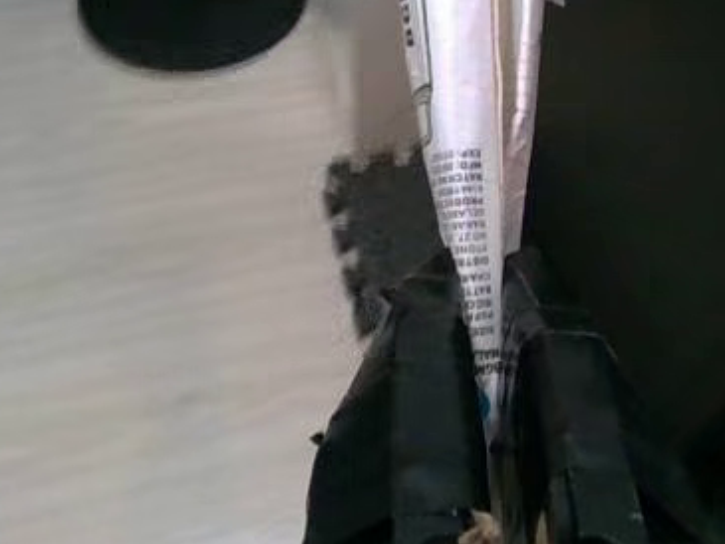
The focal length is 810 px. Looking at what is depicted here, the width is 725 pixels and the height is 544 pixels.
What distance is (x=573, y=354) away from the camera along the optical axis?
0.249ft

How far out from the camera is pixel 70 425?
0.876 meters

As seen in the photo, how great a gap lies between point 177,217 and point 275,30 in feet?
1.014

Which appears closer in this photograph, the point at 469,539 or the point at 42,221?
the point at 469,539

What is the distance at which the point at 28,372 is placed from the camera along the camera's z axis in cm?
89.7

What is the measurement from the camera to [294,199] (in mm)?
979

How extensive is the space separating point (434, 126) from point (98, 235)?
36.45 inches

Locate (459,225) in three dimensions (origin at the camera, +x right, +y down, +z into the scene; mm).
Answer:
(11, -5, 90)

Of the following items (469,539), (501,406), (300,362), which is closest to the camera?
(469,539)

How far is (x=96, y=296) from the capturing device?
0.927 meters

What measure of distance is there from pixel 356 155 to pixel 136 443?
0.412 m

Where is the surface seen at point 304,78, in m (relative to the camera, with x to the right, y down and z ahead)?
(-0.077, -0.260, 1.062)

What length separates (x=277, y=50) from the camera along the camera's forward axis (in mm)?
1085

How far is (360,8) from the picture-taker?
78.1 cm

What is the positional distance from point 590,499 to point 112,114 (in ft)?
3.471

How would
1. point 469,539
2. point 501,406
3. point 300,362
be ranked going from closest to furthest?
point 469,539
point 501,406
point 300,362

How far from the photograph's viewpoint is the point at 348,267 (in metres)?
0.925

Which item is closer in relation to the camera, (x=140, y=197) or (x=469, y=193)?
(x=469, y=193)

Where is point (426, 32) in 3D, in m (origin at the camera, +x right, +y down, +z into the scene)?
(0.007, -0.027, 0.089)

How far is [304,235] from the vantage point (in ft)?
3.139

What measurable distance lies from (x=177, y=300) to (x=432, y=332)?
872 mm
